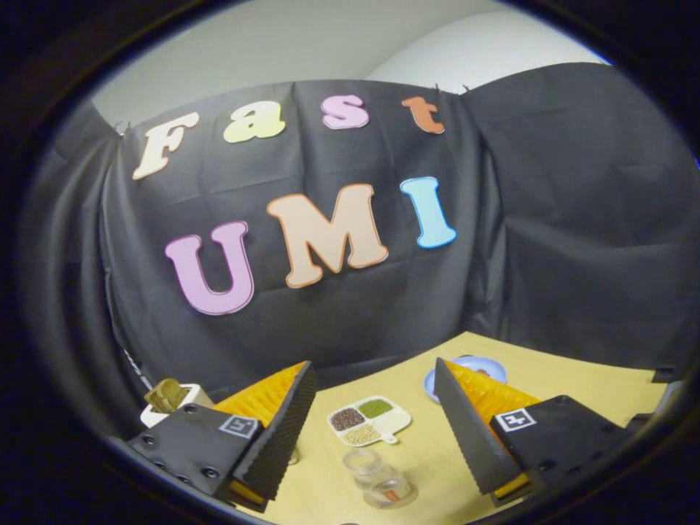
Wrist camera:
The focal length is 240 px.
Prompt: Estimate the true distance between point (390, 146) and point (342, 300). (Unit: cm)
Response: About 61.4 centimetres, straight-line.

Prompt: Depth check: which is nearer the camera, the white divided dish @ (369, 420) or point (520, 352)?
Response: The white divided dish @ (369, 420), I think.

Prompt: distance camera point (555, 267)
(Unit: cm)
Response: About 61.9 centimetres.

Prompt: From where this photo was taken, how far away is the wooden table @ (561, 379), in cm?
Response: That's 30.0 centimetres.

